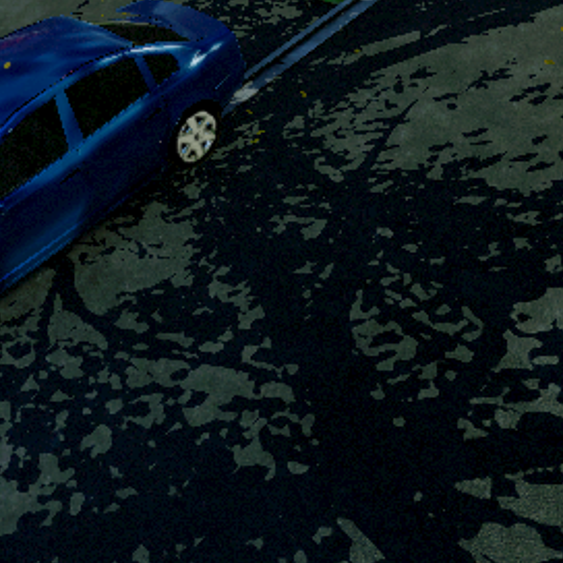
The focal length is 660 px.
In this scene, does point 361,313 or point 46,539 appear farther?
point 361,313

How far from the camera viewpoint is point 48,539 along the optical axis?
160 inches

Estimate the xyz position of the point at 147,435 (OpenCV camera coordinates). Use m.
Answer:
(-0.94, 1.04, 4.48)

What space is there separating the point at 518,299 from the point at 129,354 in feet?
9.16

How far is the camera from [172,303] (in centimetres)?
523

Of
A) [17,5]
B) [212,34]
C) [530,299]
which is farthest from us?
[17,5]

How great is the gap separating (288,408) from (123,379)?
124 cm

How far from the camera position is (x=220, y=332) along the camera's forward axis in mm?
5000

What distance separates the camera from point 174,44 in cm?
565

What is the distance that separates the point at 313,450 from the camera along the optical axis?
4.32 metres

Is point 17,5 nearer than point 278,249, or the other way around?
point 278,249

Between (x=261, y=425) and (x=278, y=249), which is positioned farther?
(x=278, y=249)

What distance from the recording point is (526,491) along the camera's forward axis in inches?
160

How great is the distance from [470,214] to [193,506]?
3098 millimetres

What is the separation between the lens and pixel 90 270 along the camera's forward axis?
5.59 metres

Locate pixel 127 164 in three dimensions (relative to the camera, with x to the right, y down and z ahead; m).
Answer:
(-1.37, -1.03, 5.61)

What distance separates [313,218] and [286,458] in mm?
2169

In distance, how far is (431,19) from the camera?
24.7 feet

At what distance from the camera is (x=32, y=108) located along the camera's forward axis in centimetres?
486

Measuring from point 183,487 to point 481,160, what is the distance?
3.67 meters

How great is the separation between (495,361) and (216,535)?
82.8 inches

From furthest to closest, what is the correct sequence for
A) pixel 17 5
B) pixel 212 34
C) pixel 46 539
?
1. pixel 17 5
2. pixel 212 34
3. pixel 46 539

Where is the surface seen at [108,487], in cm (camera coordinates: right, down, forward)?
(-115, 133, 426)
